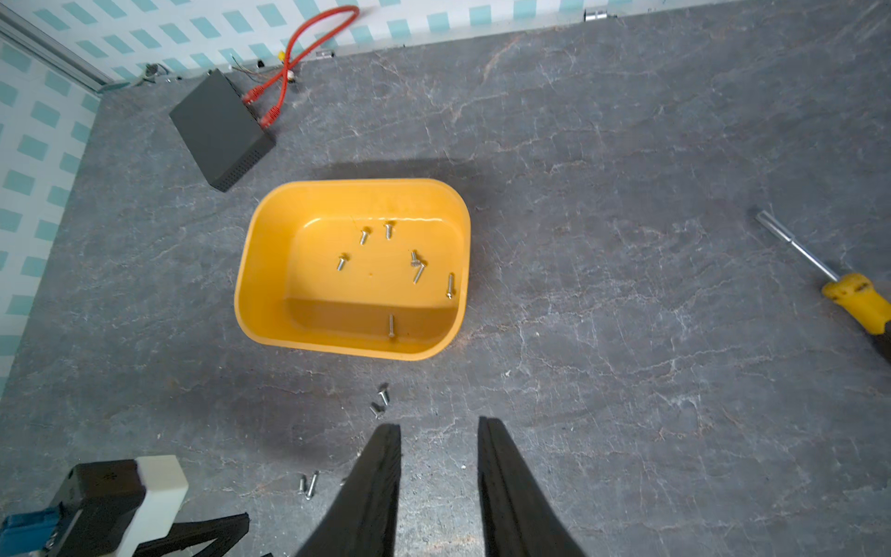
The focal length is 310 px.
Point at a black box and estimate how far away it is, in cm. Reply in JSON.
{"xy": [227, 142], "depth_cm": 43.6}
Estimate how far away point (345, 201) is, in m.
0.36
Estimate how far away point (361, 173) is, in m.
0.41
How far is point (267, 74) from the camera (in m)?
0.48
